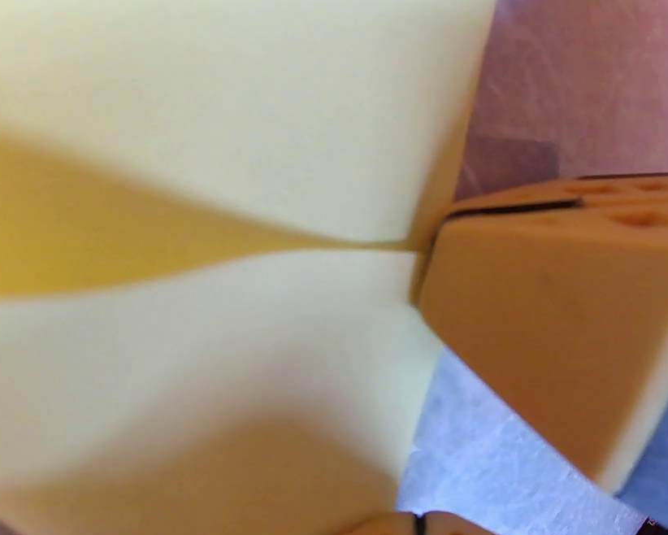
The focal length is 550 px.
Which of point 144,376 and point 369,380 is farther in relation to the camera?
point 369,380

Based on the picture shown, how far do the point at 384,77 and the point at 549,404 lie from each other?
0.156 feet

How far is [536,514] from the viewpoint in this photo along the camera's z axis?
0.483ft

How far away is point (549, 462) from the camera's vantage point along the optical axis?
14.1 cm

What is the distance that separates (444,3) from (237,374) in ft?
0.196

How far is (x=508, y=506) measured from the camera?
0.129 metres

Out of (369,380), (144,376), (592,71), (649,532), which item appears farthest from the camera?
(649,532)

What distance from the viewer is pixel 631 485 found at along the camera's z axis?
2.25 inches

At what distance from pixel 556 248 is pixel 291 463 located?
46 mm

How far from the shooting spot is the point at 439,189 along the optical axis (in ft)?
0.267

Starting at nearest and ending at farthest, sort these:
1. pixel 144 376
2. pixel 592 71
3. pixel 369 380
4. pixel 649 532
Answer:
pixel 144 376
pixel 369 380
pixel 592 71
pixel 649 532

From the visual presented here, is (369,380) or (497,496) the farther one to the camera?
(497,496)

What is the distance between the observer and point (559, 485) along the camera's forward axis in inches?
6.05

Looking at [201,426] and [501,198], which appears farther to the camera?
[501,198]

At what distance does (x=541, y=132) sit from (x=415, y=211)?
0.039 metres

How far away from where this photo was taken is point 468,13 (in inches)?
3.03

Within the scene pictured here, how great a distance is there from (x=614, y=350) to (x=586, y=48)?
0.080 m

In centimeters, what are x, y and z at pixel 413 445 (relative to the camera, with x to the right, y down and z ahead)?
(1.4, 3.2, 9.4)

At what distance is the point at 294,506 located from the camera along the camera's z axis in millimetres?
77

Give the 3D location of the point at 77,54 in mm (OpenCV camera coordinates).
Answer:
(-25, -20, 44)

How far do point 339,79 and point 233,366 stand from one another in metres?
0.037

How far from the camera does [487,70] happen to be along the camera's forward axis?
84 millimetres

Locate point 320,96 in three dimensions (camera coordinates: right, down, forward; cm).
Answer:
(-0.2, -2.1, 6.4)
